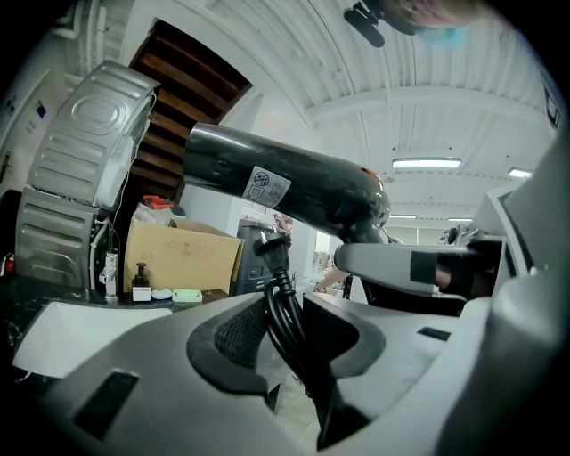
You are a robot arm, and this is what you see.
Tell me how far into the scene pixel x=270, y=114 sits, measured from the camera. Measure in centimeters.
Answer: 118.8
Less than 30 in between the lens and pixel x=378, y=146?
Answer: No
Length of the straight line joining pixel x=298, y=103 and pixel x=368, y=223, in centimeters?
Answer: 182.8
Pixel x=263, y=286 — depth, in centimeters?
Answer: 131.8
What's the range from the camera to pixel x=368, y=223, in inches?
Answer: 4.1
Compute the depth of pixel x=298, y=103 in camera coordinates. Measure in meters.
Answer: 1.225
